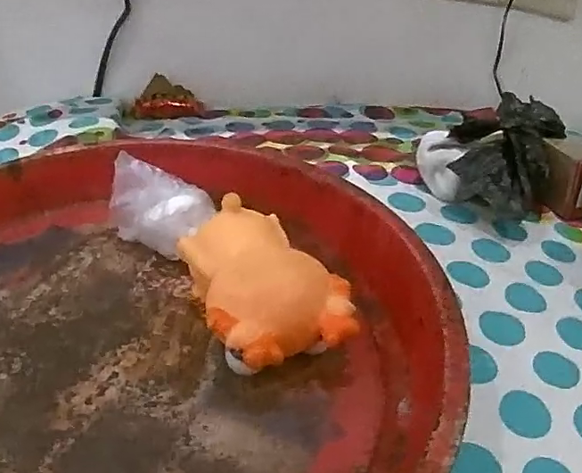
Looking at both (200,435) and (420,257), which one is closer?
(200,435)

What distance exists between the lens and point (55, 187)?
1.075 ft

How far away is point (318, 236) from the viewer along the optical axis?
0.954 ft

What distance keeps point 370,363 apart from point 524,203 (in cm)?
16.2

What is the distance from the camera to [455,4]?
46.2cm

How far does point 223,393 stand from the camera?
204 millimetres

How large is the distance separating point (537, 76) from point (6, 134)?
0.49 meters

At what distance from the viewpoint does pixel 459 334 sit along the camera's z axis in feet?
0.60

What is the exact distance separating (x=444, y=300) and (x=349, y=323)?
0.04 m

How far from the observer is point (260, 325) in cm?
19.2

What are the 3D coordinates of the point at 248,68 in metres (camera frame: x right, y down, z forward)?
(-0.033, -0.156, 0.489)

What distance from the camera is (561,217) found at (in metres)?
0.35

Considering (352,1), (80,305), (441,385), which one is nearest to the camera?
(441,385)

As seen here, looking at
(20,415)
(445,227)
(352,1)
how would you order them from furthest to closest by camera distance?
(352,1) → (445,227) → (20,415)

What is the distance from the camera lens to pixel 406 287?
0.23m

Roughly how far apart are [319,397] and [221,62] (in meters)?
0.36

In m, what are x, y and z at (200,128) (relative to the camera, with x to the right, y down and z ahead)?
(-0.072, -0.092, 0.454)

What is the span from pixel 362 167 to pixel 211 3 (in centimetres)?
20.5

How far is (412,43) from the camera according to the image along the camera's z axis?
0.48 meters

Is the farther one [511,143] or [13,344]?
[511,143]

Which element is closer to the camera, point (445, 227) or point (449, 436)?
point (449, 436)

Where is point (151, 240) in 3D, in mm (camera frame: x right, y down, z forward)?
(-69, 1, 268)
